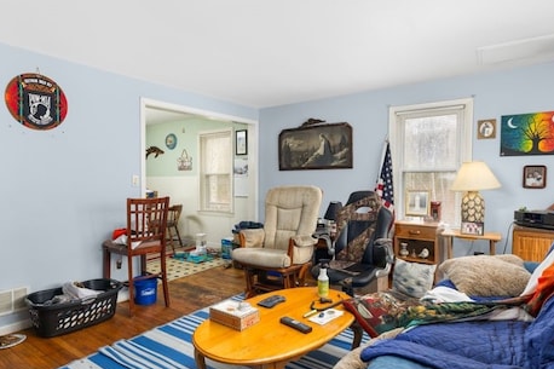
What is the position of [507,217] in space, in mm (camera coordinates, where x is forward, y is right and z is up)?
(3702, 2409, -345)

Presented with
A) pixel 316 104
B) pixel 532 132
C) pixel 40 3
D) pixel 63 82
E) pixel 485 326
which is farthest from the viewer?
pixel 316 104

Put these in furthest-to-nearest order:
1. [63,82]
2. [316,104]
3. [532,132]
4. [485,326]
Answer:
[316,104], [532,132], [63,82], [485,326]

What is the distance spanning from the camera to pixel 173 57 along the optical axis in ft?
10.1

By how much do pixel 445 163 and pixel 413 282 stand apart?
1826mm

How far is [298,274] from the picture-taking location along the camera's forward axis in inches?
134

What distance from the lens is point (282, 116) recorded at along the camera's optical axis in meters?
5.18

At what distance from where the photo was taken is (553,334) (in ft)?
4.52

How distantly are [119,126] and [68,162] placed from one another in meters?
0.63

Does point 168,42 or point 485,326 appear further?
point 168,42

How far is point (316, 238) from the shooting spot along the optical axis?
11.9ft

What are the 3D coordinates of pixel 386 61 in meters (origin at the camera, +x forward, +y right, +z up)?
(3.34, 1.04, 1.18)

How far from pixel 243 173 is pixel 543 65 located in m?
3.91

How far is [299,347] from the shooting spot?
1.64m

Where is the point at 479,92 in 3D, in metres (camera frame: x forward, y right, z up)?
(3.80, 2.18, 0.99)

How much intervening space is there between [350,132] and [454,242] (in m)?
1.81

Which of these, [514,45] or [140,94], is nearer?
[514,45]

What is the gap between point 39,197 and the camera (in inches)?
111

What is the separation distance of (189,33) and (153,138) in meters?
4.62

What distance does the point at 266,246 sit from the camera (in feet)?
12.5

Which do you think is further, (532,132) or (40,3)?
(532,132)

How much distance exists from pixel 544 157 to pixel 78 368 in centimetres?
441

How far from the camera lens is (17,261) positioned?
2.68 meters
